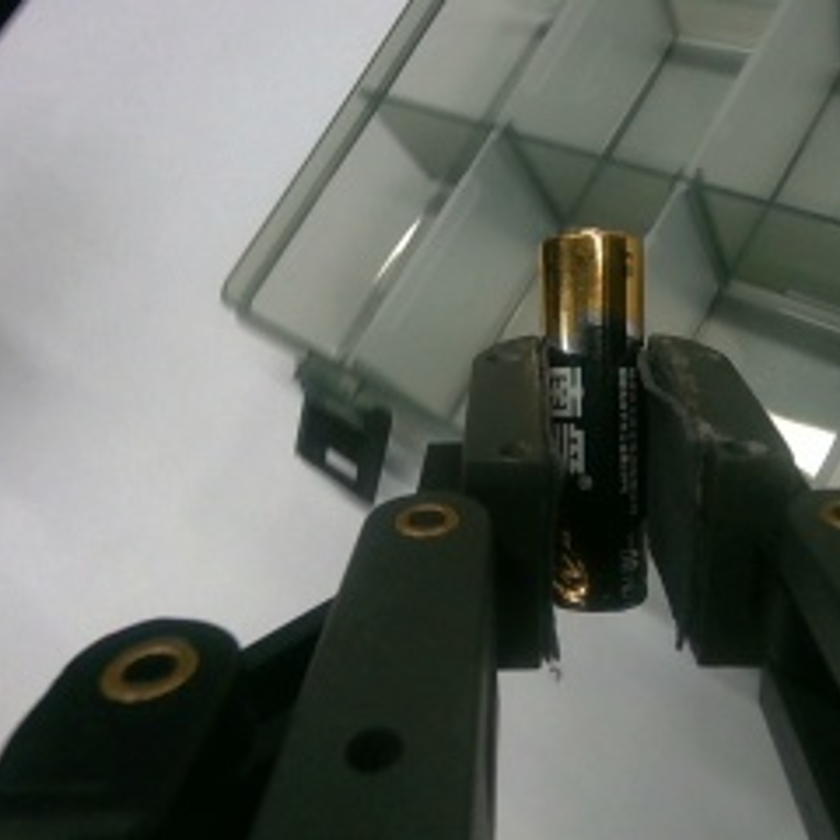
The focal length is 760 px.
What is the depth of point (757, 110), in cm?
15.8
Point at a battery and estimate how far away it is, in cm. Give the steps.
Pixel: (586, 257)
Edge pixels: (591, 229), (595, 610)
Size in pixels = √((595 − 591)² + (610 − 229)²) = 381 px
Physical size ≈ 4.7 cm
Depth = focal length × physical size ÷ size in pixels = 760 × 4.7 ÷ 381 = 9.4 cm
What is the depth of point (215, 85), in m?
0.294
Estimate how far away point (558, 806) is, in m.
0.156
